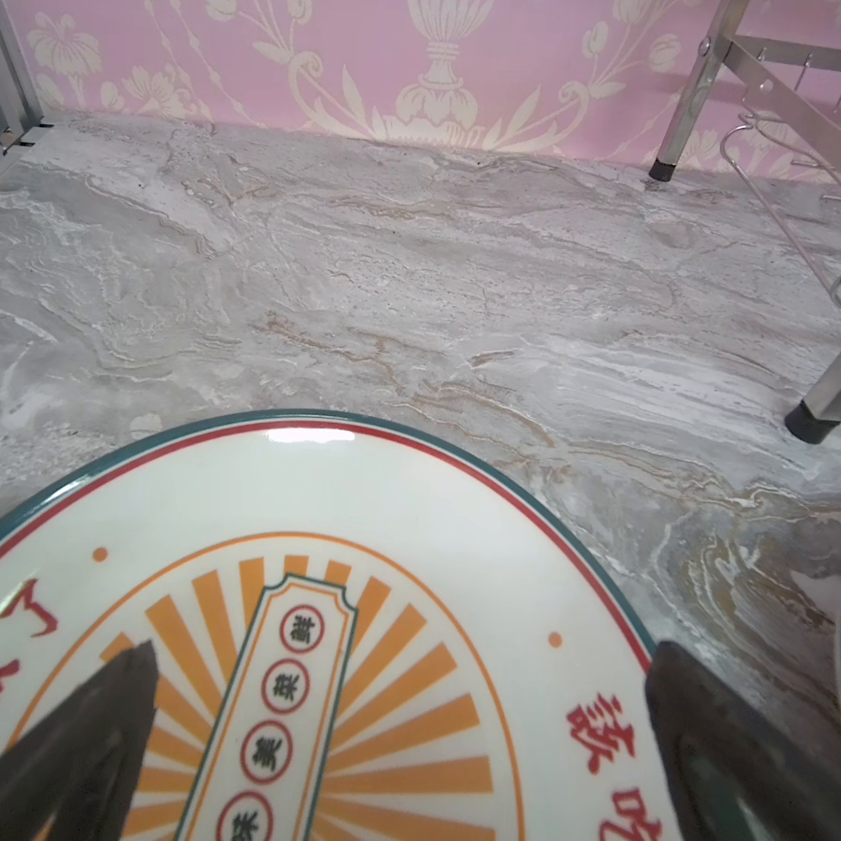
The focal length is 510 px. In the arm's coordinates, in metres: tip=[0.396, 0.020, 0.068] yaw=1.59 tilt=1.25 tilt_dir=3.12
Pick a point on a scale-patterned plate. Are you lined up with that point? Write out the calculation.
Scale-patterned plate: pixel (403, 650)
Going straight down, the gripper lands at: (374, 744)
Offset right in the image ≈ 0.008 m
Offset up in the image ≈ 0.022 m
Image right, in the arm's axes = (cos(yaw), sin(yaw)) = (cos(1.59), sin(1.59)) = (-0.019, 1.000)
Image up, in the arm's axes = (-sin(yaw), cos(yaw)) = (-1.000, -0.019)
Move = offset right × image right + offset up × image up = 0.008 × (-0.019, 1.000) + 0.022 × (-1.000, -0.019) = (-0.022, 0.008) m
New position = tip + move = (0.396, 0.020) + (-0.022, 0.008) = (0.374, 0.028) m
Distance to move = √((-0.022)² + 0.008²) = 0.023 m
Lined up (within 0.02 m)? 0.023 ≥ 0.02, so no
